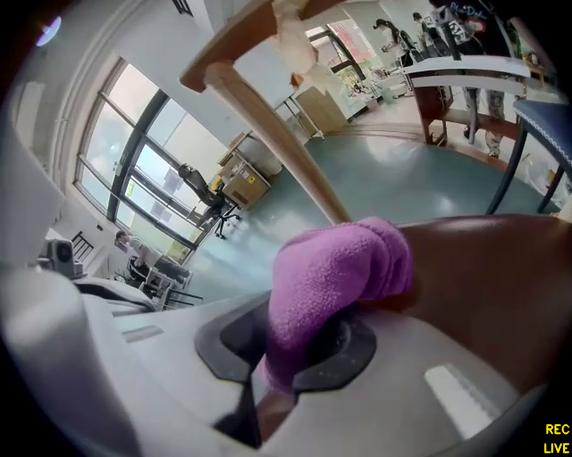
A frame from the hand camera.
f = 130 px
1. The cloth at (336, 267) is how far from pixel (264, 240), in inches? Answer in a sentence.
The vector from pixel (264, 240) to the cloth at (336, 267) has a length of 45.0 inches.
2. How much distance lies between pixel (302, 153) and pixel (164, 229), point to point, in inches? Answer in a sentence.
The straight-line distance between pixel (302, 153) and pixel (164, 229) is 155.9 inches.
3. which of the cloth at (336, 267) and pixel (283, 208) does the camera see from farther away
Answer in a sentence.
Of the cloth at (336, 267) and pixel (283, 208), the more distant from the viewpoint is pixel (283, 208).
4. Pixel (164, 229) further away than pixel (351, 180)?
Yes
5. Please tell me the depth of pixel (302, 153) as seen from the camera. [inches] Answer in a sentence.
In this image, the depth of pixel (302, 153) is roughly 4.7 inches.
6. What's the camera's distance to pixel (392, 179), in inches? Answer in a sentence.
Relative to the camera, pixel (392, 179) sits at a depth of 24.3 inches.
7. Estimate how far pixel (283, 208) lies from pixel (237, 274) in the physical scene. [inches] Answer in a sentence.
Going straight from pixel (237, 274) to pixel (283, 208) covers 29.4 inches.
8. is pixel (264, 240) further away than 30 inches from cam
Yes
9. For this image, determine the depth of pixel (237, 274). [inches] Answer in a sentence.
From the lens, pixel (237, 274) is about 45.3 inches away.
